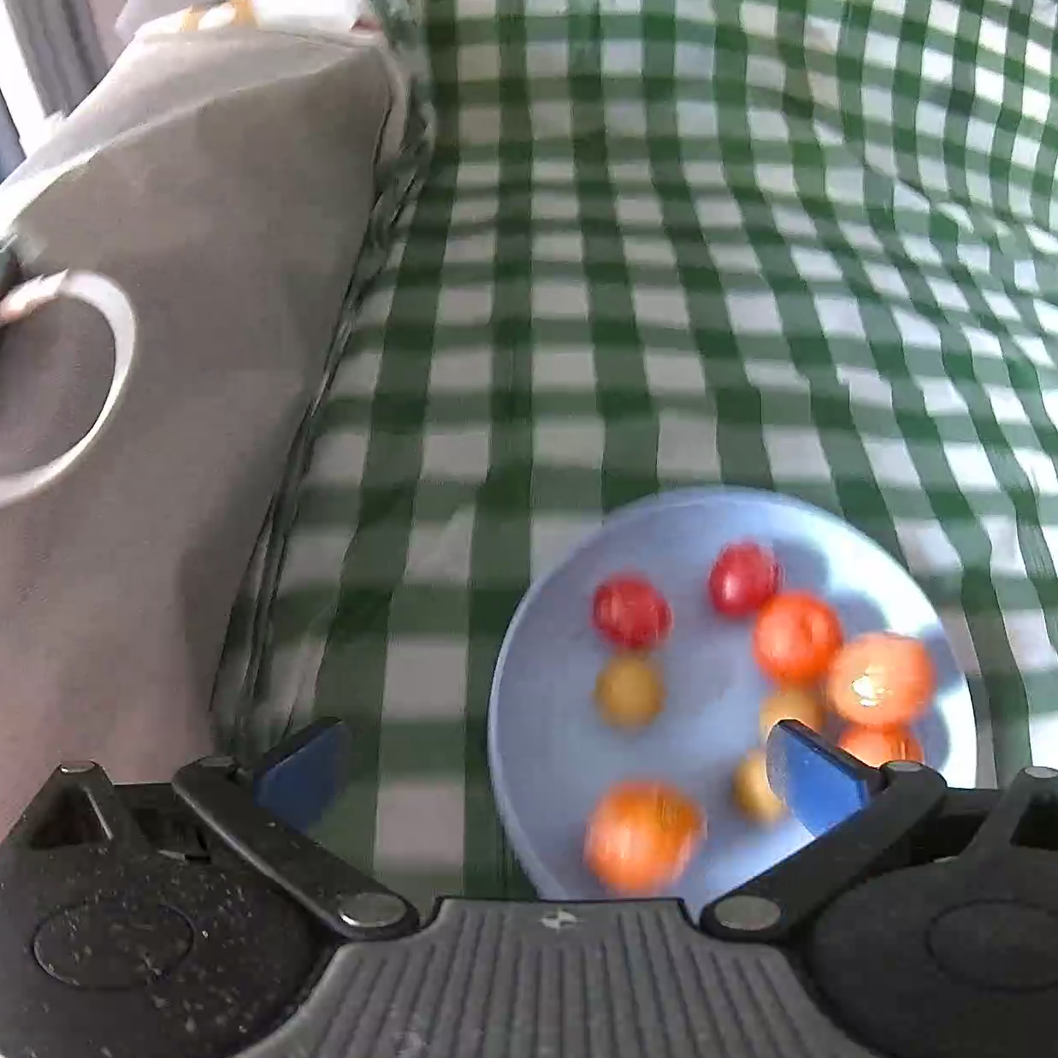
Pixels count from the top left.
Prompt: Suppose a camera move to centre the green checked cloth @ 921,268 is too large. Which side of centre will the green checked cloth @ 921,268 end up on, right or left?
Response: left

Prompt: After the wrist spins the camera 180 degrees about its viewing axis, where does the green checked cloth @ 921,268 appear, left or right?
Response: left

